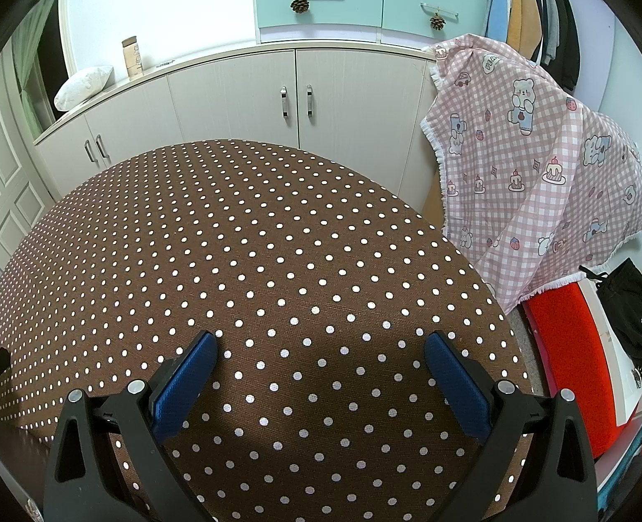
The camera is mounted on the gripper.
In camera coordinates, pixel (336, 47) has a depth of 50.4 cm.
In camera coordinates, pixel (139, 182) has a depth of 19.6 cm.
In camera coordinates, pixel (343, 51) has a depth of 51.1 cm.
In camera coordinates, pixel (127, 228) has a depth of 15.9 cm.
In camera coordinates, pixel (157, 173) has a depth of 20.2 cm.
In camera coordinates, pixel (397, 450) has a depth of 8.0 cm.
